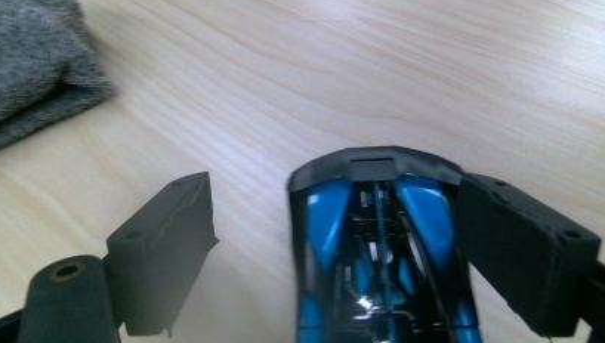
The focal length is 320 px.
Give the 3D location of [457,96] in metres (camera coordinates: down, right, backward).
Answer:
(-0.040, 0.084, -0.172)

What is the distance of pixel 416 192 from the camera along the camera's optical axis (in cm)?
9.7

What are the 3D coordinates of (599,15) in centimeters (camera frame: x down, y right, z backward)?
(-9.1, 17.3, -18.5)

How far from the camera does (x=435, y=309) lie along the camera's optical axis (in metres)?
0.102

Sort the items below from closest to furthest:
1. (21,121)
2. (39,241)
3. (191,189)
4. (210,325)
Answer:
(191,189), (210,325), (39,241), (21,121)

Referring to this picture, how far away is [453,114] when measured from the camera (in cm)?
16.8

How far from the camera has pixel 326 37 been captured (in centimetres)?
19.9

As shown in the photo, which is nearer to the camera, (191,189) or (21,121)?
(191,189)

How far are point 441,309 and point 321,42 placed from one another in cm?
16.1

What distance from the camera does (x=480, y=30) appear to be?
19.0 cm

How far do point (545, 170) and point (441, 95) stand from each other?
0.202ft

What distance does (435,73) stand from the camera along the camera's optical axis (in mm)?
180

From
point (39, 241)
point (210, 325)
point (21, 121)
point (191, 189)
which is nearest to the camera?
point (191, 189)

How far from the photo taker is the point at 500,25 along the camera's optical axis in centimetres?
18.9

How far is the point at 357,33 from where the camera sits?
0.650 feet

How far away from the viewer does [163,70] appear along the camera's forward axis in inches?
7.91

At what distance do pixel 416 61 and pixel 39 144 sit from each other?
0.734ft

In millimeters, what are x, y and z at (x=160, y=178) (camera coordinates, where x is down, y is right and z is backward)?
(3, -75, -169)

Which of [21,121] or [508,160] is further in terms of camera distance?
[21,121]

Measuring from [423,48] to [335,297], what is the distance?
0.152 m

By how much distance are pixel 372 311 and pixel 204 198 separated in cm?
6.8

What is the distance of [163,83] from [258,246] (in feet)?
0.391
